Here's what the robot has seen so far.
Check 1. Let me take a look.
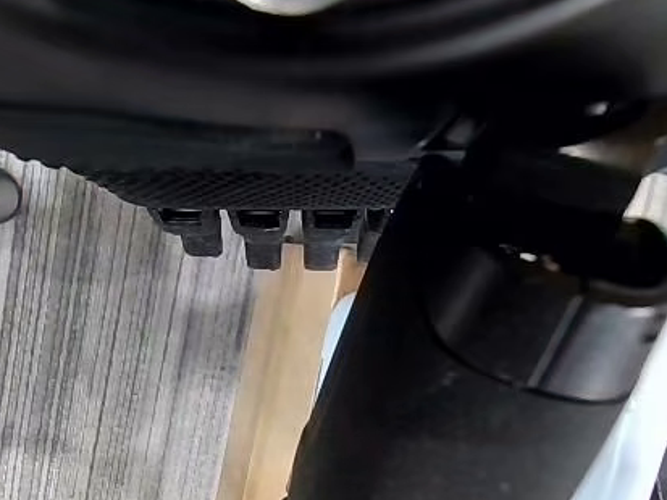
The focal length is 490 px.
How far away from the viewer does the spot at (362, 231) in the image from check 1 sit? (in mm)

Approx. 163 millimeters

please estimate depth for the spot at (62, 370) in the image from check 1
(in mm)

Approx. 542 millimeters

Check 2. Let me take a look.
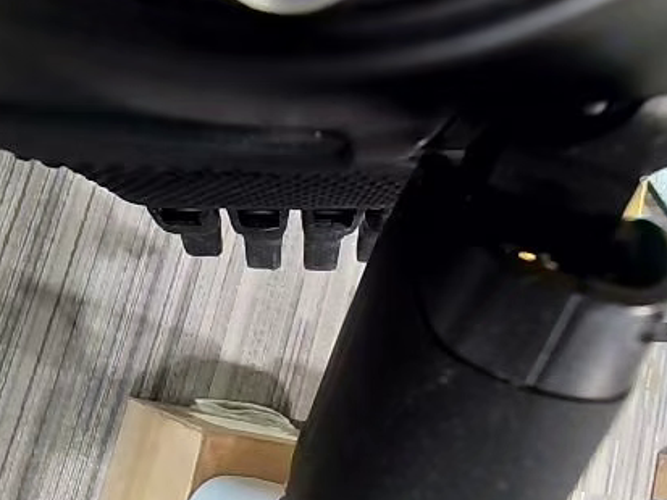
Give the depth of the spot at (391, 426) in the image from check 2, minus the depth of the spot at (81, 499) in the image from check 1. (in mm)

-483 millimeters

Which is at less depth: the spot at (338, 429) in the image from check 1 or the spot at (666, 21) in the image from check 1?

The spot at (666, 21) in the image from check 1

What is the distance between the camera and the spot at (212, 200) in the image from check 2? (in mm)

Approx. 112 millimeters

